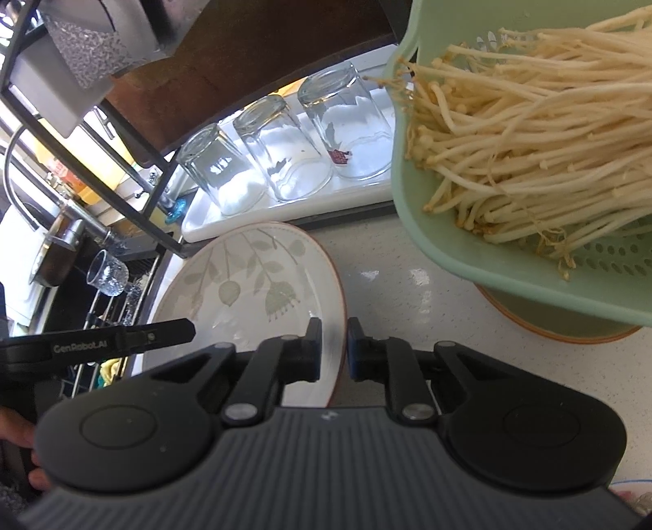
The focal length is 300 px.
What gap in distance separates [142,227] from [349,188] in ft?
0.71

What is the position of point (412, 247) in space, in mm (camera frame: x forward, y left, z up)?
(197, -55, 3)

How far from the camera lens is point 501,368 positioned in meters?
0.07

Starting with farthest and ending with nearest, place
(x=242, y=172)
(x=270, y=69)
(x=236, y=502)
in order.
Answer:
(x=242, y=172) > (x=270, y=69) > (x=236, y=502)

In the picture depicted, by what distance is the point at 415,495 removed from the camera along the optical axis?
3.3cm

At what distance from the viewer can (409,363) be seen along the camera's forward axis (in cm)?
7.9

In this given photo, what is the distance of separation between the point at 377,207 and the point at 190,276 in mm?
149

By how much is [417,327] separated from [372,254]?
0.06 m

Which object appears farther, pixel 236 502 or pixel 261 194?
pixel 261 194

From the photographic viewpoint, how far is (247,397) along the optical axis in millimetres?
60

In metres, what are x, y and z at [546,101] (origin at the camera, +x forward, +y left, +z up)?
(0.063, -0.064, 0.044)

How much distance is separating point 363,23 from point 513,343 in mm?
225

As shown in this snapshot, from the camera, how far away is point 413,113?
0.09m

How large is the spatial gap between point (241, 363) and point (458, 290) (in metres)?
0.13

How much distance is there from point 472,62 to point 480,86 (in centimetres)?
1.2

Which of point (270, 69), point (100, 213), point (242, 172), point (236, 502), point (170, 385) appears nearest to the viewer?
point (236, 502)

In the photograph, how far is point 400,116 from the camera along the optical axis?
9.4 cm

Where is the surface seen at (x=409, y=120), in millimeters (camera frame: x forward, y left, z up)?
(93, -27, 45)

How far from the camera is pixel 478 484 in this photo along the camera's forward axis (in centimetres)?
3.4

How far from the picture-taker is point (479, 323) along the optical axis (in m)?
0.15

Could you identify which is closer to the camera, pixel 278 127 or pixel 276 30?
pixel 276 30

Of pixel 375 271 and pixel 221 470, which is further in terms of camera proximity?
pixel 375 271

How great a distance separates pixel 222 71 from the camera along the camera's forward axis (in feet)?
0.71
